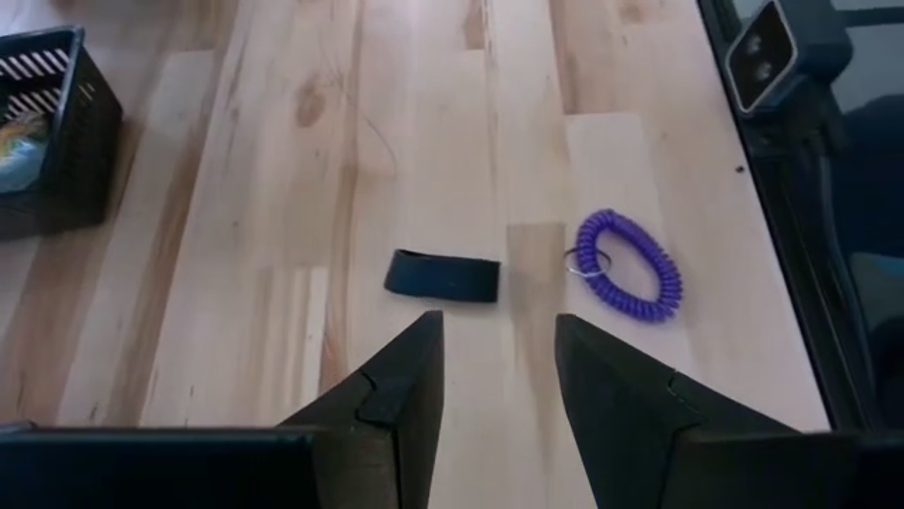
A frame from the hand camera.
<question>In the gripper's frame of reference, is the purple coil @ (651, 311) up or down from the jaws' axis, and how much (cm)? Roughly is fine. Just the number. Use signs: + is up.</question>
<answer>-4</answer>
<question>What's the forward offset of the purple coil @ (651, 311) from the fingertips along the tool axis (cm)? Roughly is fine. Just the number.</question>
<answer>9</answer>
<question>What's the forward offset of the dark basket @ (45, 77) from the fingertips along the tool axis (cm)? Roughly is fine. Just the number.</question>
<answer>19</answer>
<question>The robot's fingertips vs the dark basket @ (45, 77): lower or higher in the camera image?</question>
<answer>lower</answer>
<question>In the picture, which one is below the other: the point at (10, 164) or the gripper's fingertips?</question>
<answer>the gripper's fingertips</answer>
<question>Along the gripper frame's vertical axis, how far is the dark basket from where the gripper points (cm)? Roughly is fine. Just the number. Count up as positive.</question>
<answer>+6</answer>
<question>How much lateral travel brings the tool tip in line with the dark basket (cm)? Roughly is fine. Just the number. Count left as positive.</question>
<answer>+26</answer>
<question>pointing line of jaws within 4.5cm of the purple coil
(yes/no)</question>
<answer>no</answer>
